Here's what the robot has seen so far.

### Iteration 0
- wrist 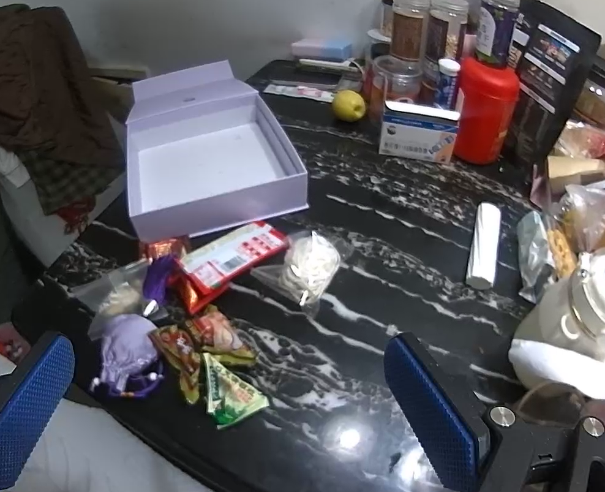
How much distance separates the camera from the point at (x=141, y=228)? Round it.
The point at (x=141, y=228) sits about 16 inches away.

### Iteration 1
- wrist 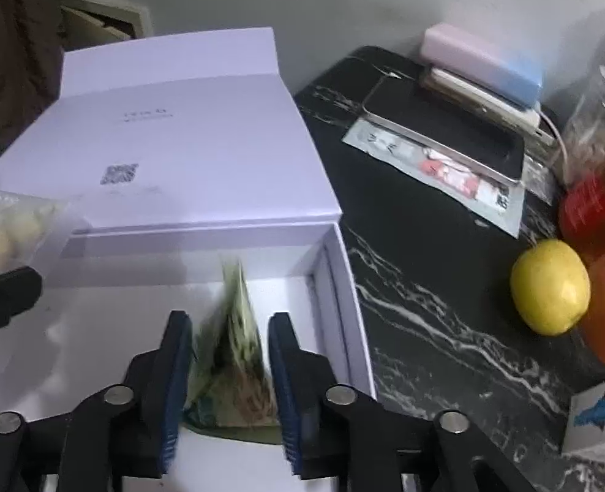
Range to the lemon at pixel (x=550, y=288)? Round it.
About 7 inches.
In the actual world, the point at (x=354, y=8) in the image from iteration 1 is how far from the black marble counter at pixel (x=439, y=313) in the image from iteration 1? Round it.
It's about 13 inches.

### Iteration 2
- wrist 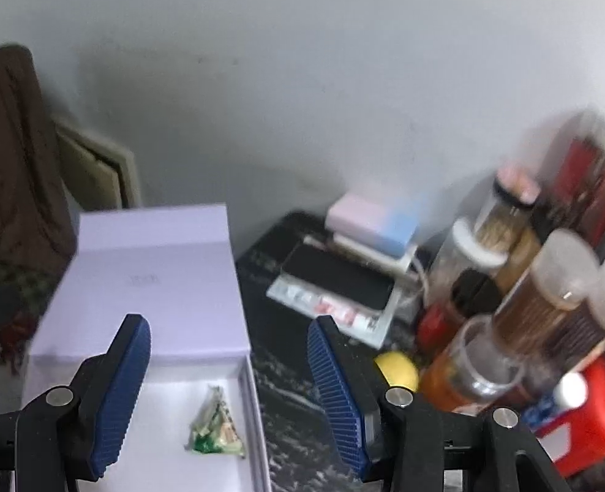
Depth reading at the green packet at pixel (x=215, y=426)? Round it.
12 inches or so.
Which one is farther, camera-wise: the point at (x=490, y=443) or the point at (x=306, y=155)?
The point at (x=306, y=155) is farther.
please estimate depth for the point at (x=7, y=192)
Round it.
About 24 inches.

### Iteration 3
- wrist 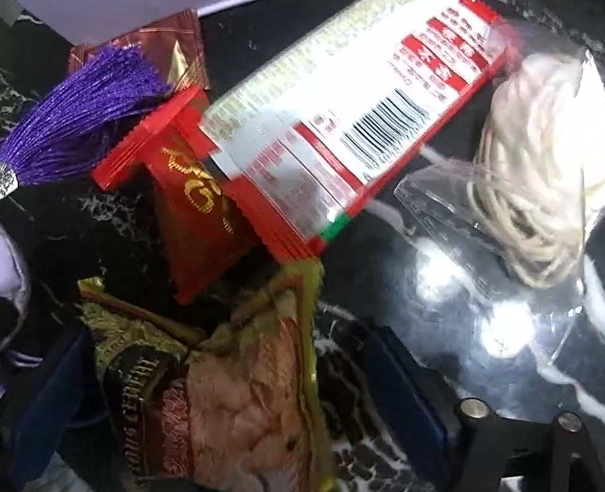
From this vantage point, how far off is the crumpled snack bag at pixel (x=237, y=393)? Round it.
Depth: 3 inches.
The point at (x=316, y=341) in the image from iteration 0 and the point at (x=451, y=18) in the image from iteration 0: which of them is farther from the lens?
the point at (x=451, y=18) in the image from iteration 0
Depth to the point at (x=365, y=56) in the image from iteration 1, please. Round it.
About 14 inches.

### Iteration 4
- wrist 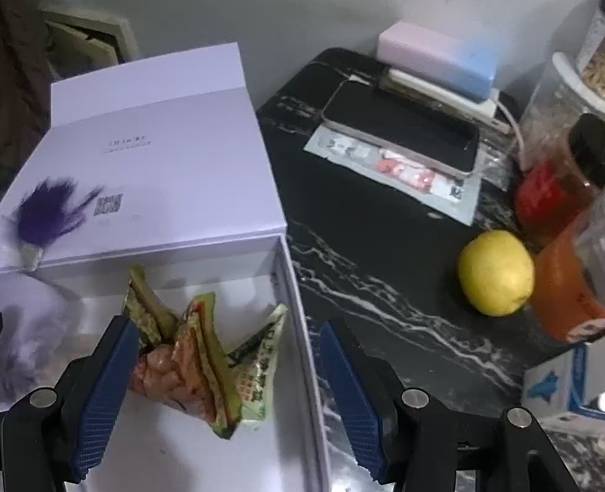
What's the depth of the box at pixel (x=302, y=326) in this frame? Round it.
It's 7 inches away.
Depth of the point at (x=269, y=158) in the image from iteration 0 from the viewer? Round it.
The camera is 21 inches from the point at (x=269, y=158) in the image from iteration 0.

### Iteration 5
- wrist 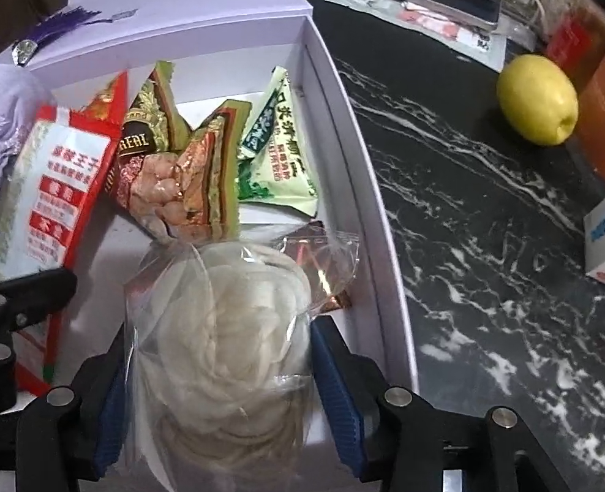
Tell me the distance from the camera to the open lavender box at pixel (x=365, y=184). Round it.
It's about 5 inches away.
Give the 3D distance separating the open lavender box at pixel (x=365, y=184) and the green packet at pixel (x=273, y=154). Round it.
About 2 inches, straight-line.
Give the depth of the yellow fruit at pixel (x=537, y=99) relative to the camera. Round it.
Close to 7 inches.
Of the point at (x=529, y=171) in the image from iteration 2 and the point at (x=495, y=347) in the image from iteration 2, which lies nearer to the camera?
Should be the point at (x=495, y=347) in the image from iteration 2.
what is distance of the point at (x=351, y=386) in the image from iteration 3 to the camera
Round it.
5 inches.
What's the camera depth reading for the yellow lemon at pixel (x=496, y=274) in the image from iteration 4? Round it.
Close to 9 inches.
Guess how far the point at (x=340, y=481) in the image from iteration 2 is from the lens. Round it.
Its depth is about 12 inches.
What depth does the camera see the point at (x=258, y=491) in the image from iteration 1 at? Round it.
Looks like 6 inches.
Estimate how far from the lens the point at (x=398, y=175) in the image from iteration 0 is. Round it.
The camera is 21 inches from the point at (x=398, y=175) in the image from iteration 0.
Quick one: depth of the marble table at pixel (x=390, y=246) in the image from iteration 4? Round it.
Somewhere near 11 inches.
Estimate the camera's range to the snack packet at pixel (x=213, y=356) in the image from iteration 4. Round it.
Approximately 7 inches.
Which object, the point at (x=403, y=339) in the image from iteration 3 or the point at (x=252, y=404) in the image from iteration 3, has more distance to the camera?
I'd go with the point at (x=403, y=339) in the image from iteration 3.
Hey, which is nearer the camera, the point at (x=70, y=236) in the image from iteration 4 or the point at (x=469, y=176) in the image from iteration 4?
The point at (x=70, y=236) in the image from iteration 4 is nearer the lens.
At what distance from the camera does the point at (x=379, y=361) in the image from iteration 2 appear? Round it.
Depth: 15 inches.
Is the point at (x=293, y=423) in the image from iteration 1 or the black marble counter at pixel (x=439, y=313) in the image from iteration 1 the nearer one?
Going with the point at (x=293, y=423) in the image from iteration 1.
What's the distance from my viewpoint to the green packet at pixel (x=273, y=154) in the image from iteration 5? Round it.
Depth: 7 inches.
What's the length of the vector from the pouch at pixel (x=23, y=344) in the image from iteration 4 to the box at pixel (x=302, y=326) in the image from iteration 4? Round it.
~6 inches
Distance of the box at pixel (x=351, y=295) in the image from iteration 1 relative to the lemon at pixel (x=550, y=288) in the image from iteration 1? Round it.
Roughly 5 inches in a straight line.
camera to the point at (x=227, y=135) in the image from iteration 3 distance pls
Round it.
Maybe 5 inches.
